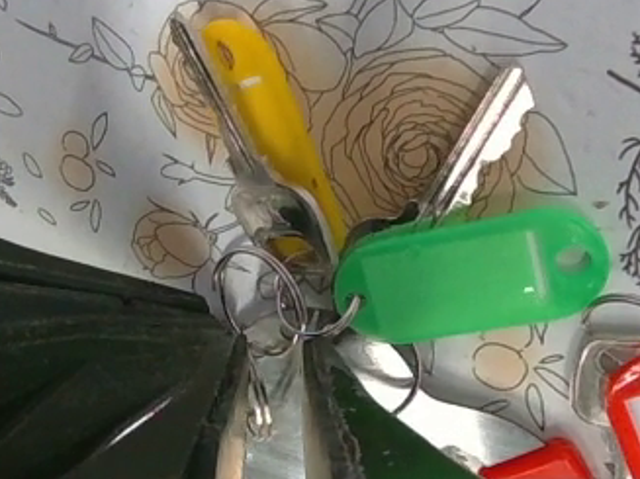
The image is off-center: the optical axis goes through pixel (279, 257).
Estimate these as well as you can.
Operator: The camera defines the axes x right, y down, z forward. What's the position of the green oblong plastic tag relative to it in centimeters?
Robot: (4.3, 0.2, 13.2)
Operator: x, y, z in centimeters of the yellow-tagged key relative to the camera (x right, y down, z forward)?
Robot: (-0.6, -3.5, 13.8)
